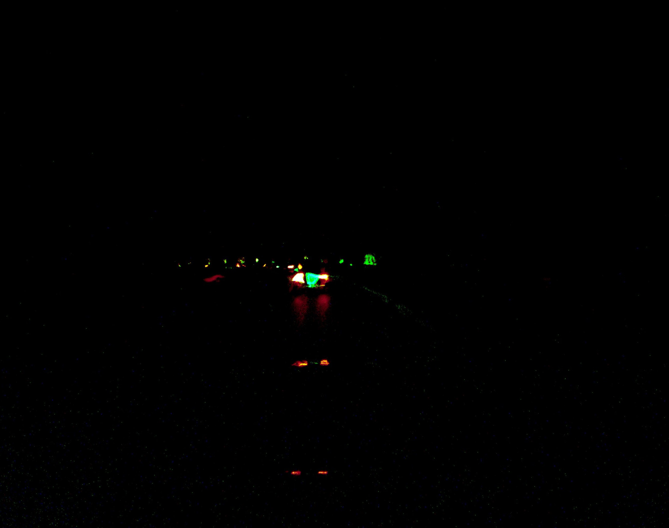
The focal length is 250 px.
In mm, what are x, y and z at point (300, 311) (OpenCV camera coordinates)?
(-1227, 1536, 8026)

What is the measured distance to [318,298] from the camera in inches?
440

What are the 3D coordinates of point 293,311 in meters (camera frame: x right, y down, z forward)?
(-1.48, 1.57, 8.19)

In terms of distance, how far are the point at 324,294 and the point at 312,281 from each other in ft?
2.69

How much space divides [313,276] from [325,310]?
4411 millimetres

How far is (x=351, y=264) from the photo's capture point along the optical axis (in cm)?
3105

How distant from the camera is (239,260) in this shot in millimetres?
72478

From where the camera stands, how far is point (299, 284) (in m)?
12.2

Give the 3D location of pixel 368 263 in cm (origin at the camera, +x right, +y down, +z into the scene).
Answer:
(328, 11, 2815)

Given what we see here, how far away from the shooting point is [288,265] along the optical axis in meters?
55.9

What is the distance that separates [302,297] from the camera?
11696 mm

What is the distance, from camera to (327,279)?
489 inches

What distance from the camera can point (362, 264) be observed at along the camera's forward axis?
28.1m

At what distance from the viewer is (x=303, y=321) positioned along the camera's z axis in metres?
6.88
